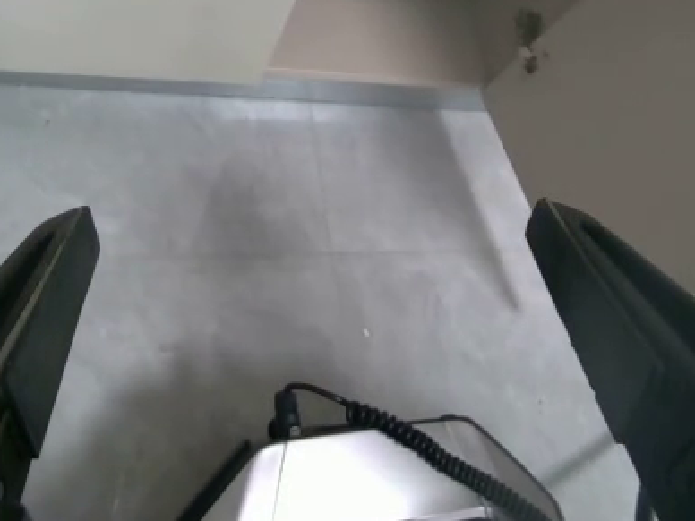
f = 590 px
Work out how far the point at 165,346 is from the camera's viewpoint.
A: 74.0 cm
B: 128.3 cm
A

quick q: the point at 25,17 under 80 cm from the cam?
A: No
B: Yes
B

need distance the point at 233,358 to the point at 171,228
A: 36.3 cm
B: 19.8 cm
B

Check if the point at 171,228 is closer to camera than the point at 314,124.
A: Yes
B: No
A

What's the distance from my viewpoint to the point at 477,321?
A: 94.2 cm
B: 58.9 cm
C: 36.8 cm
A

Give me the depth of the point at 233,358.
A: 77.2 cm
B: 47.4 cm
A

What distance separates the point at 633,45 from the camera?
A: 69.8 cm
B: 145.4 cm
A

How far is the point at 633,45 from the point at 477,321?
A: 14.7 cm
B: 25.2 cm
C: 74.0 cm
D: 43.2 cm
D

